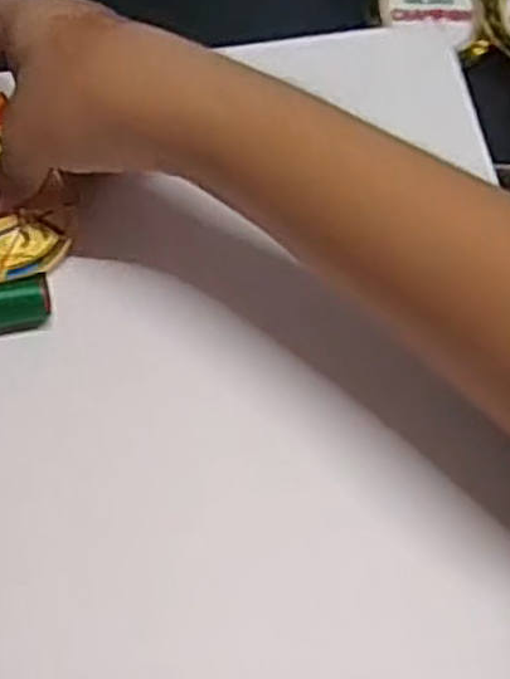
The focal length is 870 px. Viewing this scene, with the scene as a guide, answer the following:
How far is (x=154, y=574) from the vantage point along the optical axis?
1.042 feet

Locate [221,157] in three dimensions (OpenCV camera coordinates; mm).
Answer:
(-12, -59, 290)

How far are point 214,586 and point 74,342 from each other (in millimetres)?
114

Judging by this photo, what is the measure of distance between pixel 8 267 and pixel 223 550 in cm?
14.6

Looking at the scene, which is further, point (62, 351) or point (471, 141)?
point (471, 141)

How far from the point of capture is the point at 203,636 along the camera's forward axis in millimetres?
307

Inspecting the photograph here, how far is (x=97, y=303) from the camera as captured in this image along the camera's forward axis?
0.361 meters

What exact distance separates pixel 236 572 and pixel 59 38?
0.200m

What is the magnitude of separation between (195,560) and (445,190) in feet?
0.520

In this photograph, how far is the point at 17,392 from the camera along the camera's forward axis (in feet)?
1.129

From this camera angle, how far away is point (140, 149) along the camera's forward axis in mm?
297

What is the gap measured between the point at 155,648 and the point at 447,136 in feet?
0.852

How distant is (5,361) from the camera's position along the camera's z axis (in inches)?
13.74

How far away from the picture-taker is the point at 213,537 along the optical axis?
326 millimetres

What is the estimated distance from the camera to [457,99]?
417 millimetres

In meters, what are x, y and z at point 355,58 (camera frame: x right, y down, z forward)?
(0.048, -0.136, 0.436)

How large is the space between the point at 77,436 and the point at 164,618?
0.256 ft

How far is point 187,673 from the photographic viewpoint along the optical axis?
0.986 feet

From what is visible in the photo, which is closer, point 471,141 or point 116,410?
point 116,410

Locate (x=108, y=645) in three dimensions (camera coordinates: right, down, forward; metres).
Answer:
(-0.053, 0.110, 0.304)
